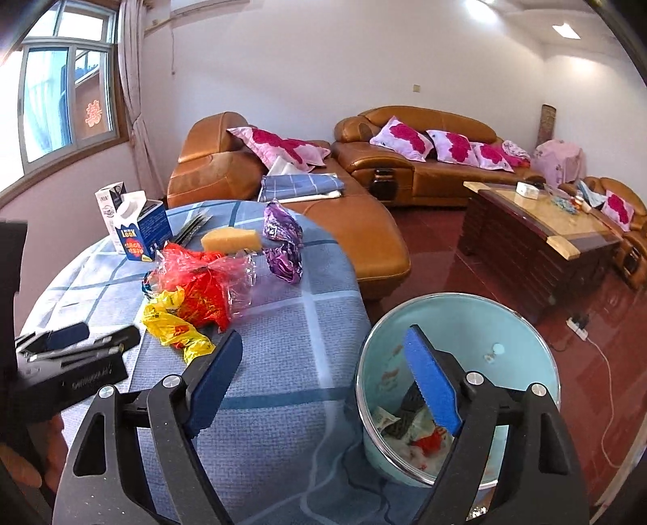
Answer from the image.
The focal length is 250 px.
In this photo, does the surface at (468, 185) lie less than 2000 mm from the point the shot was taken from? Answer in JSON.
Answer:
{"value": true}
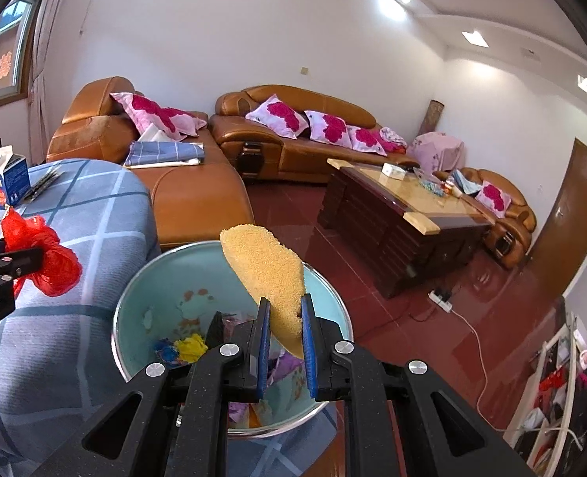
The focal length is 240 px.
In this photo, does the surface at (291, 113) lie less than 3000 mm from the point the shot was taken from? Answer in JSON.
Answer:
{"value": true}
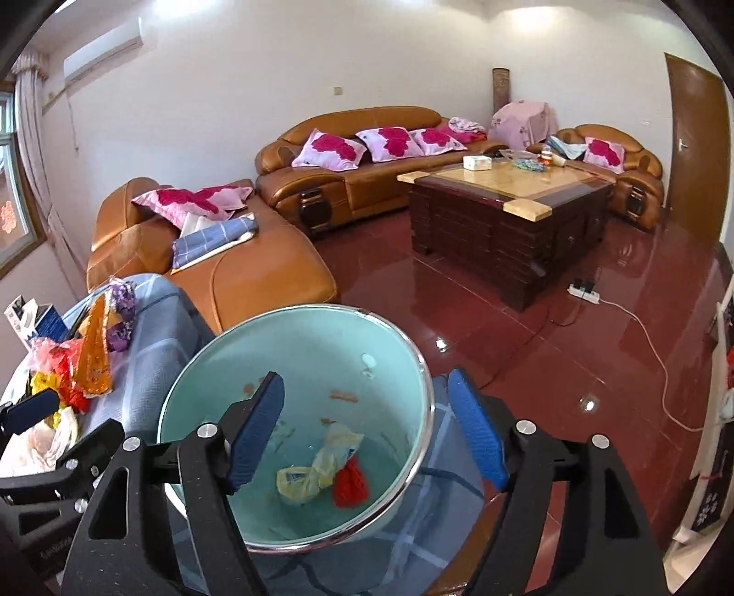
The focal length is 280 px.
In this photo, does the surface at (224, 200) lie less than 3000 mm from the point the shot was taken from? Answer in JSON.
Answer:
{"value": true}
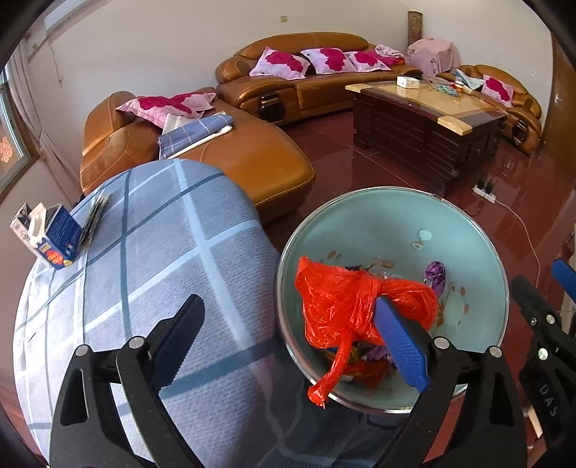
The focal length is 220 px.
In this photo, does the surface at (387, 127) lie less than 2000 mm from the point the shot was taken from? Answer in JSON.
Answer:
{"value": true}
